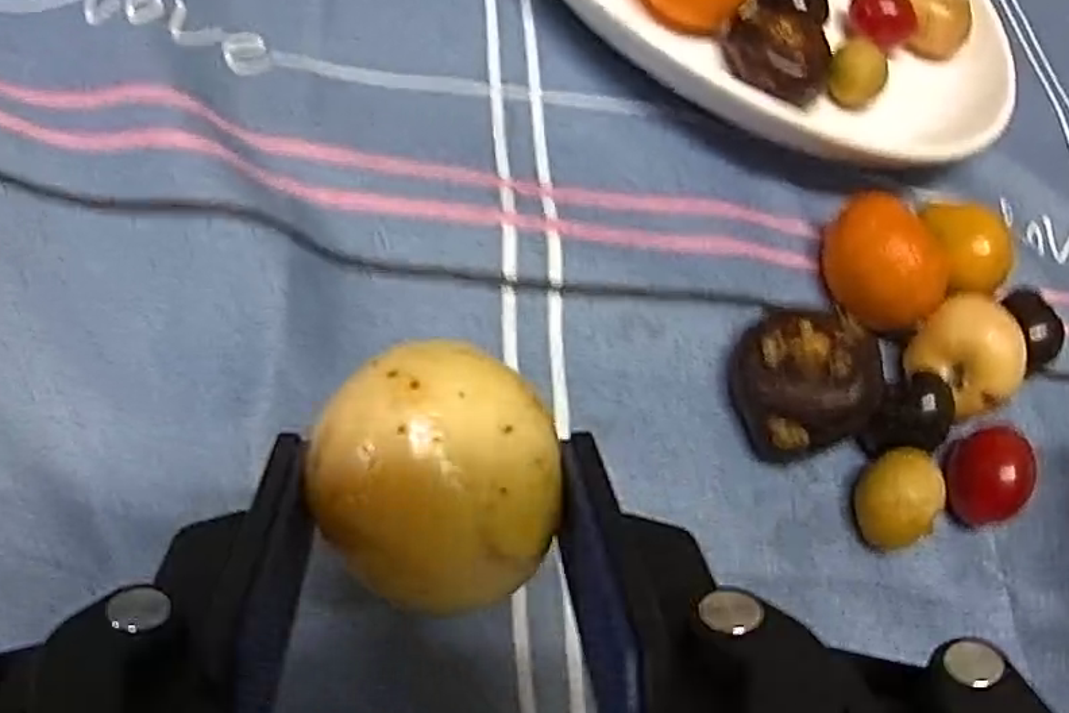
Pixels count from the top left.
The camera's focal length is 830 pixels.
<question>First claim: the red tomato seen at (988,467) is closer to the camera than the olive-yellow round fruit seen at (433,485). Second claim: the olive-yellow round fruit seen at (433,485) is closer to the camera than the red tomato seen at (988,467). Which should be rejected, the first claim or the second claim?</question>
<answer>The first claim</answer>
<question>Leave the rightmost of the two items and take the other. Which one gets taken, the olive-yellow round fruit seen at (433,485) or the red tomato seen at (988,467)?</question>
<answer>The olive-yellow round fruit</answer>
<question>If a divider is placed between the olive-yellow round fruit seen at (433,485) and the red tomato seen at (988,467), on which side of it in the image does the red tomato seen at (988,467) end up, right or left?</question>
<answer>Right</answer>
